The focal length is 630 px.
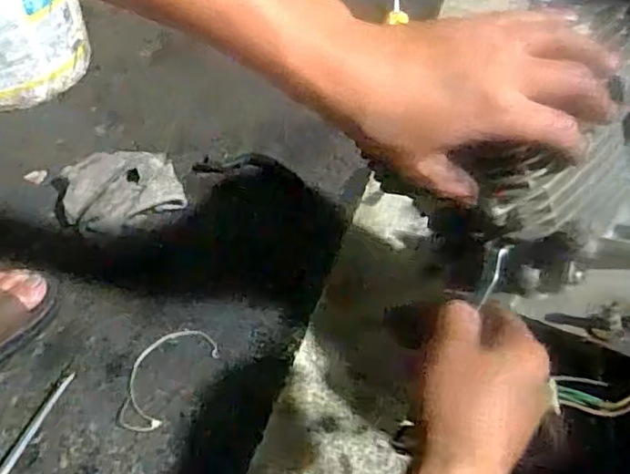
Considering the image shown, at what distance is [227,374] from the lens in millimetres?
598

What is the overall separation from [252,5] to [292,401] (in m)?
0.37

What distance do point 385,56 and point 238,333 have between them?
0.37m

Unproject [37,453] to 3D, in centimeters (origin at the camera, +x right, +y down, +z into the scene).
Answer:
(-24.1, 18.8, 54.8)

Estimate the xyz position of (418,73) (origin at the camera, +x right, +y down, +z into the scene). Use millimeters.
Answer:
(54, -85, 327)

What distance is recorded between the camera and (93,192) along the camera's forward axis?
2.363 feet

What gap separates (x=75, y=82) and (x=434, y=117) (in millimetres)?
709

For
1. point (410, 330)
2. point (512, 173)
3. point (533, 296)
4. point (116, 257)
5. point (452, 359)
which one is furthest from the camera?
point (116, 257)

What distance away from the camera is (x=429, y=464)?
11.69 inches

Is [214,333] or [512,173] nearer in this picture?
[512,173]

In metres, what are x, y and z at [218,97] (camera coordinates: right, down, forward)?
(-0.130, -0.188, 0.845)

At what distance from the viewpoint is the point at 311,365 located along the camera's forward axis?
1.948 ft

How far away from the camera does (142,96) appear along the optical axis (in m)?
0.87

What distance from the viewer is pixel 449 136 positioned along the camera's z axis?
1.088 ft

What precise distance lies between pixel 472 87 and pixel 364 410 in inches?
13.19

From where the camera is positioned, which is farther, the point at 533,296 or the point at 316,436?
the point at 316,436

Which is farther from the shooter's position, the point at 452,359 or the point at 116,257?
the point at 116,257

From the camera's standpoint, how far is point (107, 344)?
622 millimetres

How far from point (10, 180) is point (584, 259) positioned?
0.69 metres

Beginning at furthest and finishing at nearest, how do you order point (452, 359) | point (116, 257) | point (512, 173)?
point (116, 257), point (512, 173), point (452, 359)

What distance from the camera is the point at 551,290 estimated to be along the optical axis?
412 millimetres

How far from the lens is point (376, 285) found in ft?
2.17

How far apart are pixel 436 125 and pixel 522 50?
0.06 metres
